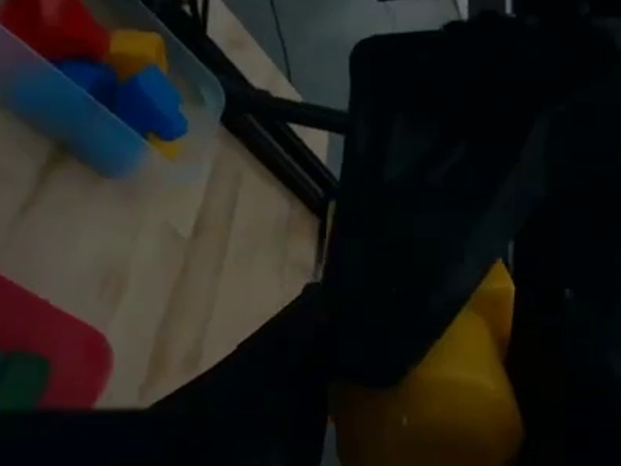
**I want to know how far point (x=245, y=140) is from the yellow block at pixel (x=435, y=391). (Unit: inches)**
22.4 in

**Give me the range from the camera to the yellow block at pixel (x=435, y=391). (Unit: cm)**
7.3 cm

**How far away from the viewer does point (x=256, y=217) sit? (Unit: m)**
0.596 m

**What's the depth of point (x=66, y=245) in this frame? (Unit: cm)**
39.3 cm

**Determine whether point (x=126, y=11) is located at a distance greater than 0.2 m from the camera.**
Yes

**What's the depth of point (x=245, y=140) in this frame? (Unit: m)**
0.617 m

